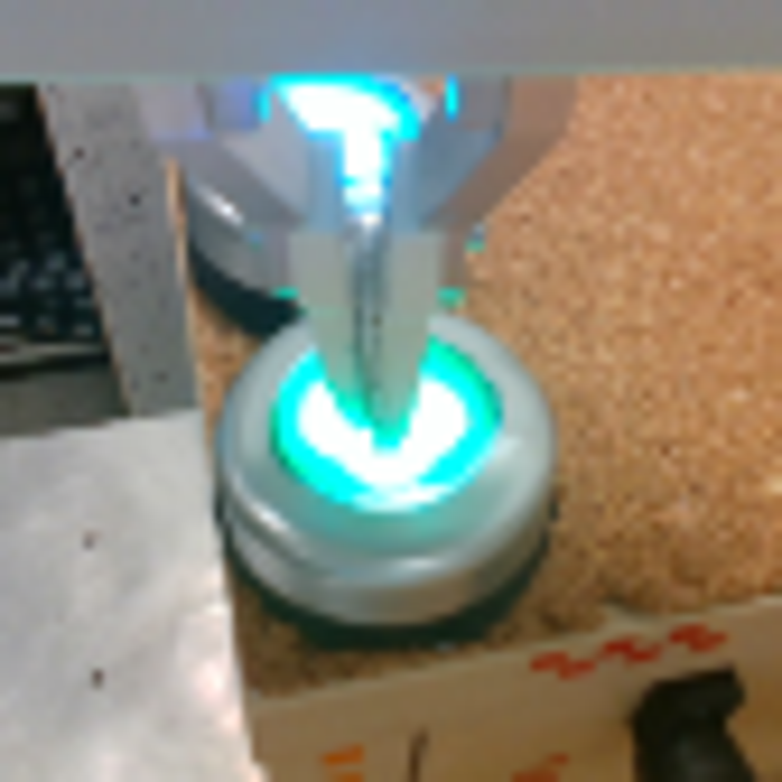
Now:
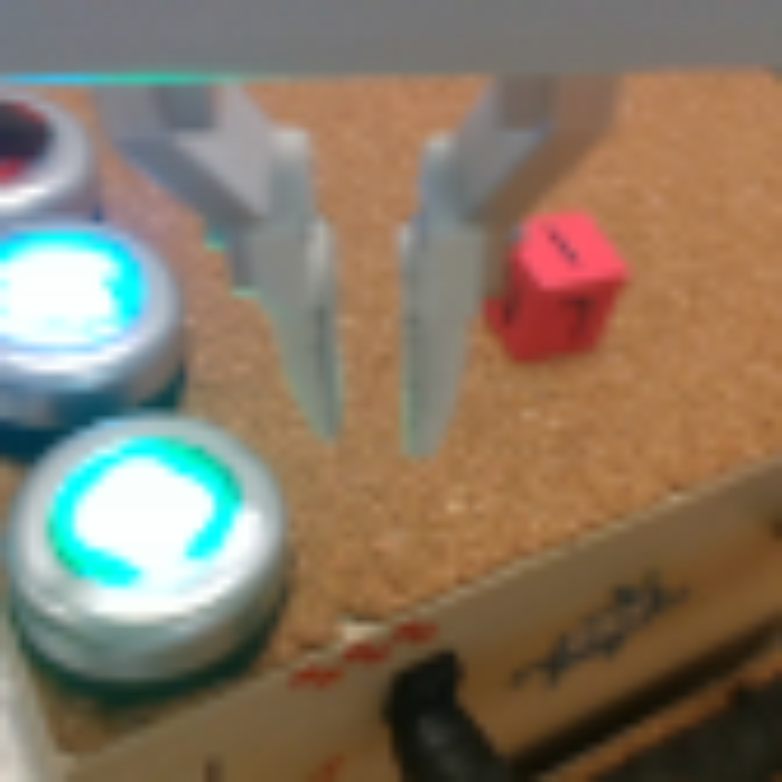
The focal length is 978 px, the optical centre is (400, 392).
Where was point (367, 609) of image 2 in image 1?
[640, 596]
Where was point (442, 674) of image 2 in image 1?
[717, 694]
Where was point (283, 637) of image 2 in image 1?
[530, 607]
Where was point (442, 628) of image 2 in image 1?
[730, 639]
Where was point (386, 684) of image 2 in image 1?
[645, 689]
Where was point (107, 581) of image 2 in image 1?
[328, 495]
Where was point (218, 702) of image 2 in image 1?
[439, 669]
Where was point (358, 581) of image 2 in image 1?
[633, 557]
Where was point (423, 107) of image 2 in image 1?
out of view
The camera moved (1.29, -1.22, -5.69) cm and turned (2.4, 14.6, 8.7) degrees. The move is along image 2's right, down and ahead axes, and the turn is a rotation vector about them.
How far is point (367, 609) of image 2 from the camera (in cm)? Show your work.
Match in image 1: (640, 596)
Lens distortion: small
With the camera's turn undone = (640, 596) rotated by (-2.4, -14.6, -8.7) degrees = (418, 613)
Parallax in x = 418 - 367 = 51 px
Pixels from centre = 418 - 400 = 18 px
Depth = (focal length × move right - pixels from centre × move ahead) / parallax = (978 × 1.29 - 18 × (-5.69)) / 51 = (1261.62 - (-102.42)) / 51 = 1364.04 / 51 = 26.7 cm
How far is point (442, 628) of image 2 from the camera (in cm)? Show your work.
Match in image 1: (730, 639)
Lens distortion: small
With the camera's turn undone = (730, 639) rotated by (-2.4, -14.6, -8.7) degrees = (506, 636)
Parallax in x = 506 - 442 = 64 px
Pixels from centre = 506 - 400 = 106 px
Depth = (focal length × move right - pixels from centre × move ahead) / parallax = (978 × 1.29 - 106 × (-5.69)) / 64 = (1261.62 - (-603.14)) / 64 = 1864.76 / 64 = 29.1 cm
